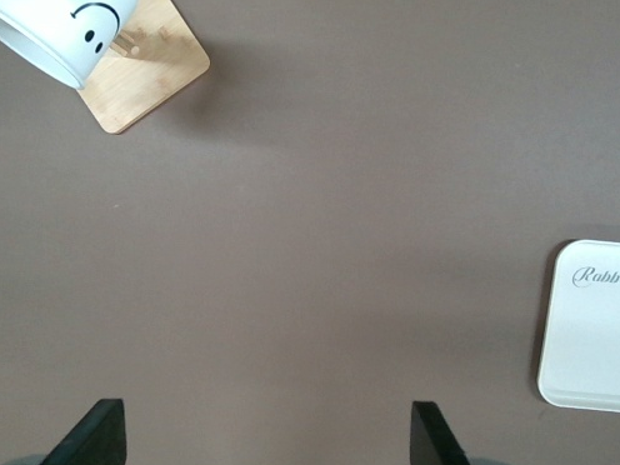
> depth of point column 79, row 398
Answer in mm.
648 mm
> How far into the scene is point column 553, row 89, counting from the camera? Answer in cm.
60.5 cm
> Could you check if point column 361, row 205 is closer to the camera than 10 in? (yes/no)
no
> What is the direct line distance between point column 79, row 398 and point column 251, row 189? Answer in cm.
37.2 cm
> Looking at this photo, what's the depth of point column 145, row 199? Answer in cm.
62.4 cm
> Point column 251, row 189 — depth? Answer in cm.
62.1 cm
